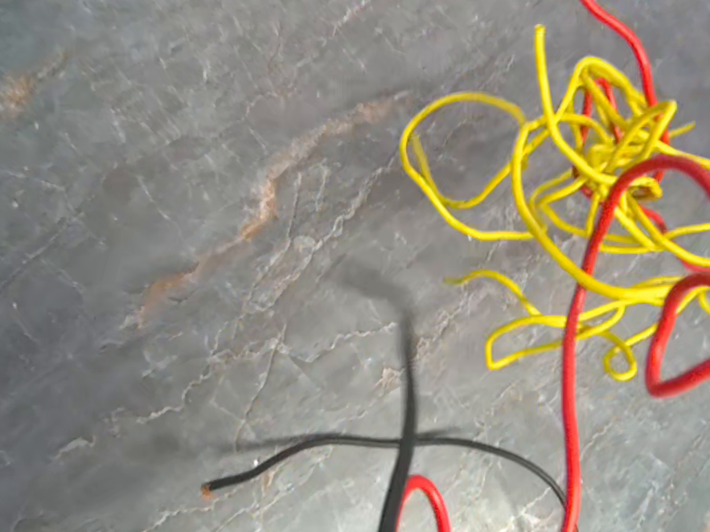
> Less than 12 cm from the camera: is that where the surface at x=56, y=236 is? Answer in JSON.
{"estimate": false}
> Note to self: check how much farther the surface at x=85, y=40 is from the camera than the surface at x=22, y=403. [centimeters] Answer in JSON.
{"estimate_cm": 4.6}
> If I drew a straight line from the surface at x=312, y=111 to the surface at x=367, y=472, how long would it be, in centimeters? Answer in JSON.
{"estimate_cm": 16.6}
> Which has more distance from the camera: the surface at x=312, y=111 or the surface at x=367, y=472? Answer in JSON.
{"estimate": "surface at x=312, y=111"}
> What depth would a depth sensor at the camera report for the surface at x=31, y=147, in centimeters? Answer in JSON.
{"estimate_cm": 23.5}
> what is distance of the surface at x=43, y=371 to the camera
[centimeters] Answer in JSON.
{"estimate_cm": 21.4}
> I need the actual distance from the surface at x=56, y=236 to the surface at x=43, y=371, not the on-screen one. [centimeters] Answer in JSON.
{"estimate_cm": 5.2}
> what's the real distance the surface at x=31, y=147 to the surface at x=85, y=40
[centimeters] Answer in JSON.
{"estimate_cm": 5.5}
